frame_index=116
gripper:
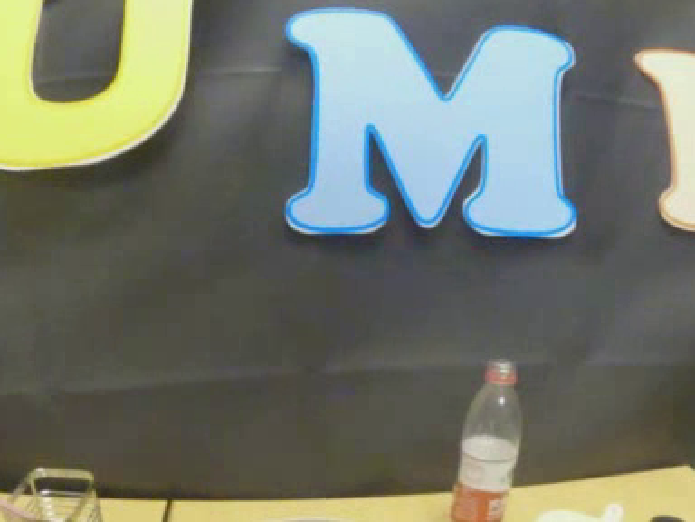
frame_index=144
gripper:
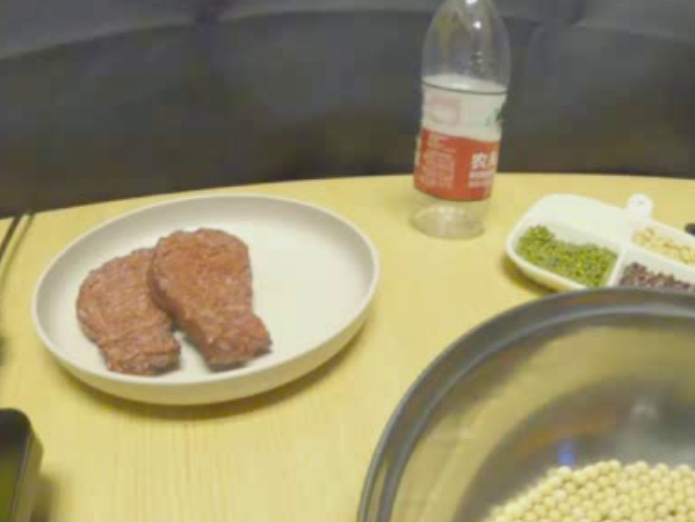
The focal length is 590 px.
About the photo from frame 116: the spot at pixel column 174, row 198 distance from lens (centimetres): 59
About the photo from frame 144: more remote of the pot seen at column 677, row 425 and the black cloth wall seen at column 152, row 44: black cloth wall
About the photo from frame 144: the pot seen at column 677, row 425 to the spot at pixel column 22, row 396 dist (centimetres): 34
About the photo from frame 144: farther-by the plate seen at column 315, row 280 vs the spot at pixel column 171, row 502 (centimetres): 14
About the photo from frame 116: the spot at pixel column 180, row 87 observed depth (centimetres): 57
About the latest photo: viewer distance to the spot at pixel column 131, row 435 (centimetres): 25
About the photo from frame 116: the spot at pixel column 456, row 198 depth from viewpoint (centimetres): 63
